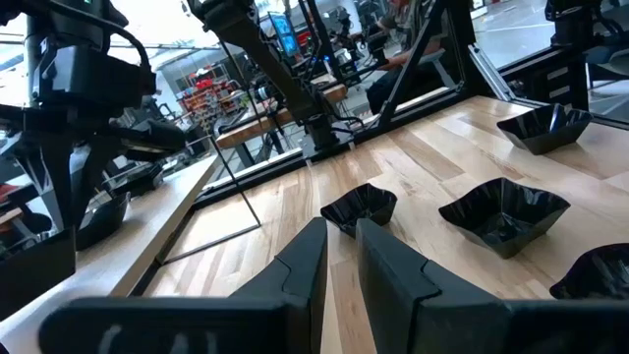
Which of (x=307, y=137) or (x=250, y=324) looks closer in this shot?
(x=250, y=324)

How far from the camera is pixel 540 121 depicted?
0.434m

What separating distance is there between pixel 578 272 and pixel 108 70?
38.1 centimetres

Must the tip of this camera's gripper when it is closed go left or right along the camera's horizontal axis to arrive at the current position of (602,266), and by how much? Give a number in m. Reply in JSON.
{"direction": "right", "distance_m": 0.200}

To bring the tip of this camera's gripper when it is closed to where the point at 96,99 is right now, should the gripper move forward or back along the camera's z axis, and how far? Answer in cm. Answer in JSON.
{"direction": "forward", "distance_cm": 12.4}

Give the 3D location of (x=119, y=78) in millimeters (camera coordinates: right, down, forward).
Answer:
(-150, -78, 240)

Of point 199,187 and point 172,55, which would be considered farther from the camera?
point 172,55

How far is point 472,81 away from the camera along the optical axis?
0.734 metres

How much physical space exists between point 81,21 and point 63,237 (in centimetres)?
18.1

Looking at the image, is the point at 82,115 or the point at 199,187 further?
the point at 199,187

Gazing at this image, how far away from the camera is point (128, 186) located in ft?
1.507

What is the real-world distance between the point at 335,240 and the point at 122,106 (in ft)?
0.961

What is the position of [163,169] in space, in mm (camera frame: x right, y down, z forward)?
(-246, -17, 508)

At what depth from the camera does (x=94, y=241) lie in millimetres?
340

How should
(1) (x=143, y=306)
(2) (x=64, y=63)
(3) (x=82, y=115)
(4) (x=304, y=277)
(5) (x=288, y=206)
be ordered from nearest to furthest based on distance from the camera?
1. (1) (x=143, y=306)
2. (4) (x=304, y=277)
3. (2) (x=64, y=63)
4. (3) (x=82, y=115)
5. (5) (x=288, y=206)

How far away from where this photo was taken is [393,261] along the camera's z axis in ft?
0.245

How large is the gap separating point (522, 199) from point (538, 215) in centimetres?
2.2

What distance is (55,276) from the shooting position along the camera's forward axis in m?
0.236

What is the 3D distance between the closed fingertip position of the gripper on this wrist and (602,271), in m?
0.237

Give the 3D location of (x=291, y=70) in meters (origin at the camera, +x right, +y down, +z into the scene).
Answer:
(-0.053, -0.227, 0.655)

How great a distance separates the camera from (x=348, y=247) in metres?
0.409

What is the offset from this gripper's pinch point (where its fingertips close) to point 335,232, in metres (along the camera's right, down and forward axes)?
(0.016, 0.055, 0.342)

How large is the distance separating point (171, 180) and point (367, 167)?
34.6 centimetres

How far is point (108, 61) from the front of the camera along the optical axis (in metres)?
0.233

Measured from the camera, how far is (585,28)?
2.538 feet

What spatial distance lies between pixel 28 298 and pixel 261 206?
0.444 metres

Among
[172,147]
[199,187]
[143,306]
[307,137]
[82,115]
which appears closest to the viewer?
[143,306]
